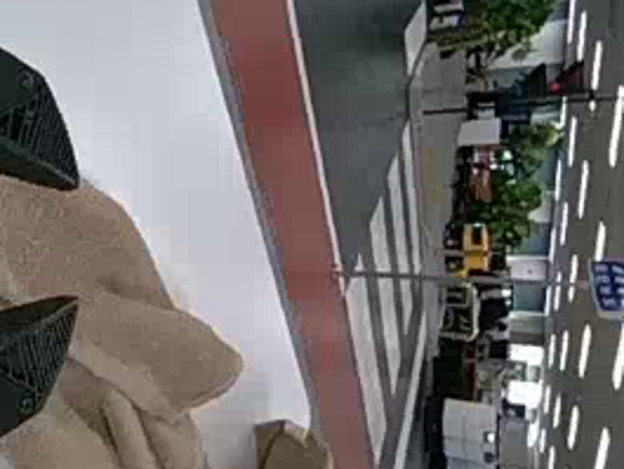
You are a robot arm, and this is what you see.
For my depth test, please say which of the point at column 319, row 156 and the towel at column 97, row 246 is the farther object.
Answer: point at column 319, row 156
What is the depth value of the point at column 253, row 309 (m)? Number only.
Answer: 0.6
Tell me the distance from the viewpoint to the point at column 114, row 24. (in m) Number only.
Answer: 0.3
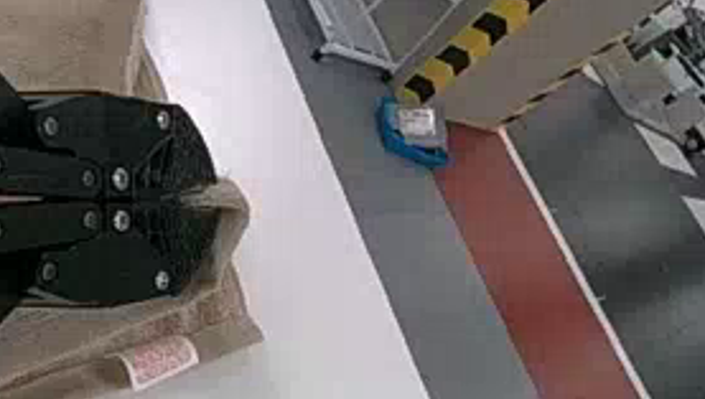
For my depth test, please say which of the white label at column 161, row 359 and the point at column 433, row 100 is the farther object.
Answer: point at column 433, row 100
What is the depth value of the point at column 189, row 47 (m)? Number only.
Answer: 0.4
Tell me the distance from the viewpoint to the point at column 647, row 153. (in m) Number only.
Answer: 5.6
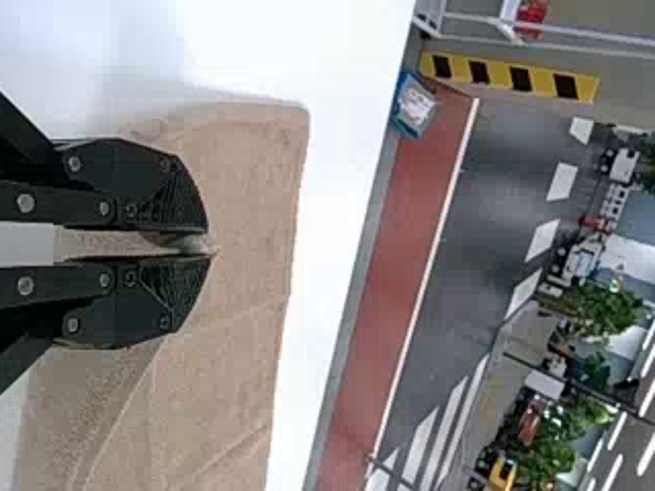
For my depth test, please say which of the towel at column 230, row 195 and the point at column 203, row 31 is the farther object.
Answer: towel at column 230, row 195
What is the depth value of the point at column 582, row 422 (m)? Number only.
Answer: 10.9
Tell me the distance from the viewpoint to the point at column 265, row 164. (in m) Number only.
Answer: 0.4
